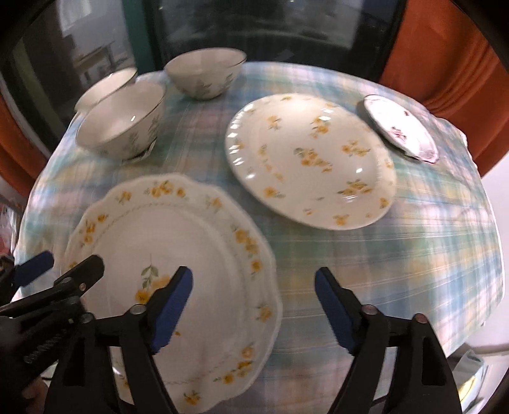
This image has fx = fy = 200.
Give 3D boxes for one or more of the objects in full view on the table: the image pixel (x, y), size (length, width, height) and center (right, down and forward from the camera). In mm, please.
- round yellow floral plate: [311, 160]; [198, 194, 34]; [71, -62, 214] mm

